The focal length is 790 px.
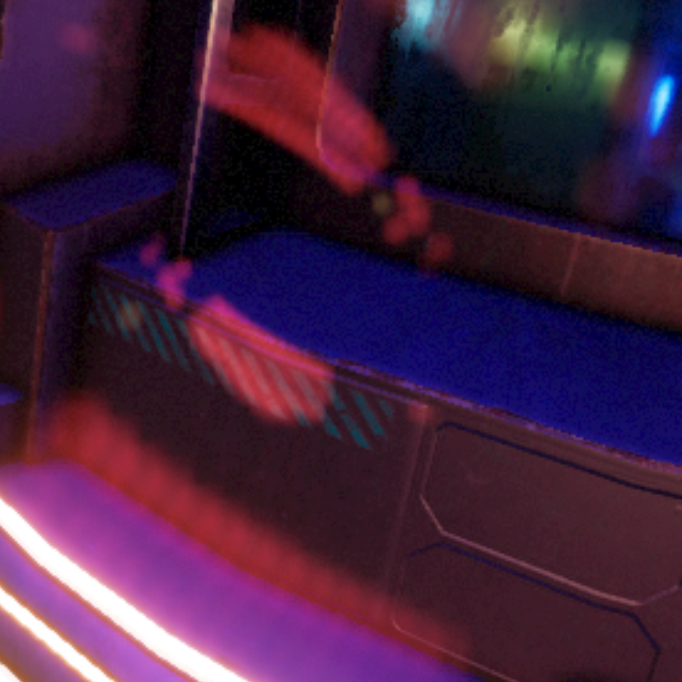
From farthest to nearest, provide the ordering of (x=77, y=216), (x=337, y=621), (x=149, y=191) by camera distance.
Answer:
(x=149, y=191) → (x=77, y=216) → (x=337, y=621)

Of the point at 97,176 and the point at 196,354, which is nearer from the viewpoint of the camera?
the point at 196,354

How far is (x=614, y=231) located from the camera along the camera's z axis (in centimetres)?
224

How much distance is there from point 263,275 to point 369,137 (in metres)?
0.68

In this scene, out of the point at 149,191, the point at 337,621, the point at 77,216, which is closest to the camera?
the point at 337,621

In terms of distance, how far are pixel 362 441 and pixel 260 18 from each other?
51.7 inches

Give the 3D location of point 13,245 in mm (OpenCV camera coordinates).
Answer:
(-994, -292, 2294)

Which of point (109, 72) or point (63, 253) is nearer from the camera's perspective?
point (63, 253)

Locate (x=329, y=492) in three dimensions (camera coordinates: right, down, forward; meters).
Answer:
(-0.04, 0.37, 2.03)

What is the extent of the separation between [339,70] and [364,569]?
4.68 feet

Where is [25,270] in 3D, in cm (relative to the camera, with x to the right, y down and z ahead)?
(-94, -21, 226)

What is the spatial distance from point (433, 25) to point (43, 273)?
4.62 feet

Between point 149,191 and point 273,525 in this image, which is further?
point 149,191

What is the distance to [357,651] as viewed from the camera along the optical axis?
202 centimetres

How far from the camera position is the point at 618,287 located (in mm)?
2174

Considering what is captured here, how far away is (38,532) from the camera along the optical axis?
7.05ft

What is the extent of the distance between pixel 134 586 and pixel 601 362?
1.29 metres

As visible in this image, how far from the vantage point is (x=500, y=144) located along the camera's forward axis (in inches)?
94.2

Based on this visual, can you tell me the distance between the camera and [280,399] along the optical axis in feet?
6.59

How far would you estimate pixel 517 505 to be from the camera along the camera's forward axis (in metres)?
1.87

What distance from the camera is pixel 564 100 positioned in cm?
229

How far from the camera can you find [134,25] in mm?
2536

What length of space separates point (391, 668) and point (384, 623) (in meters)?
0.12
